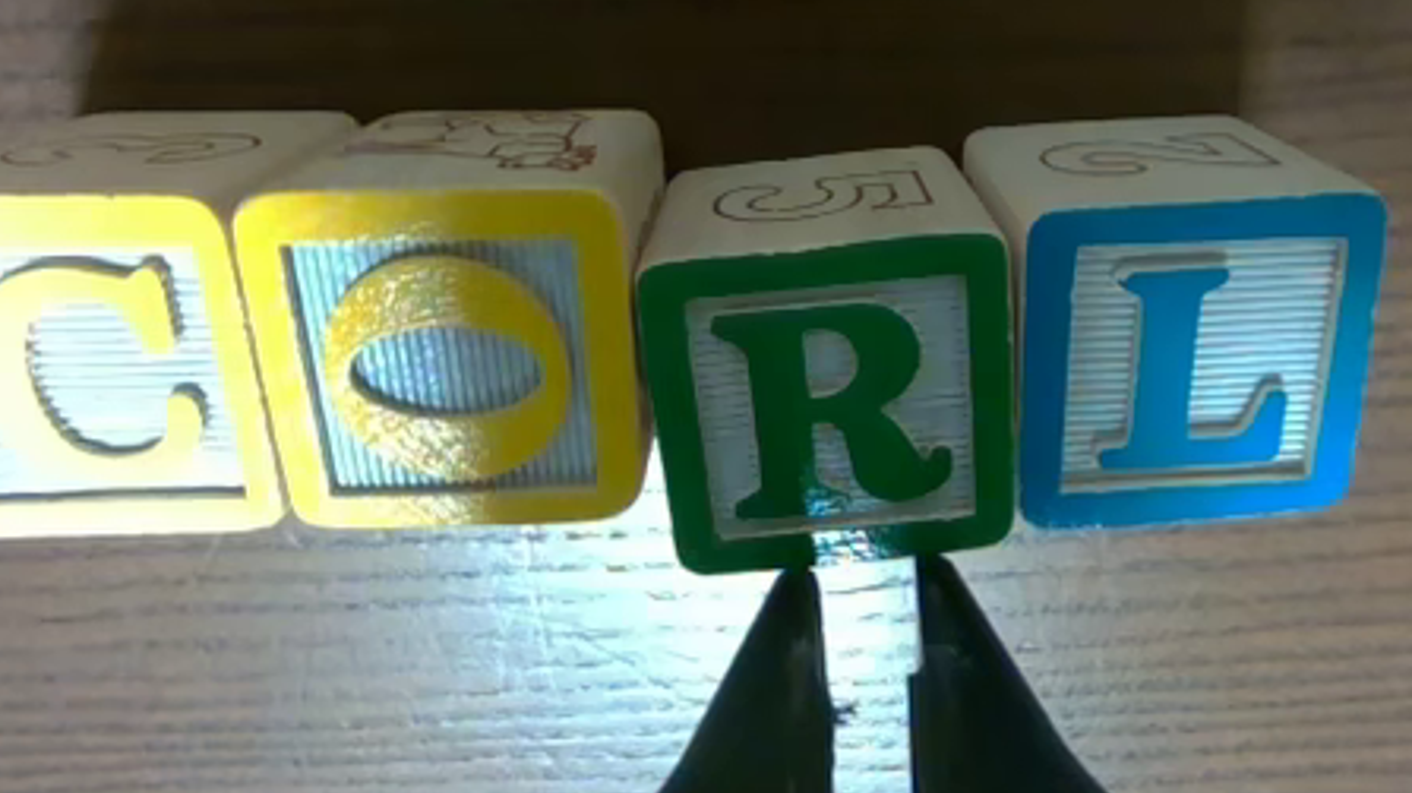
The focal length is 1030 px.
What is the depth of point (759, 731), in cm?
6.6
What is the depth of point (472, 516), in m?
0.087
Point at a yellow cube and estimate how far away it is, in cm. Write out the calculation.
Location: (440, 248)
Opposite edges: (251, 319), (630, 319)
Size in the image = 630 - 251 = 379 px
Actual size ~ 2.9 cm
Depth = focal length * actual size / size in the image = 1030 * 2.9 / 379 = 7.9 cm
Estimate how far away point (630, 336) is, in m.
0.083
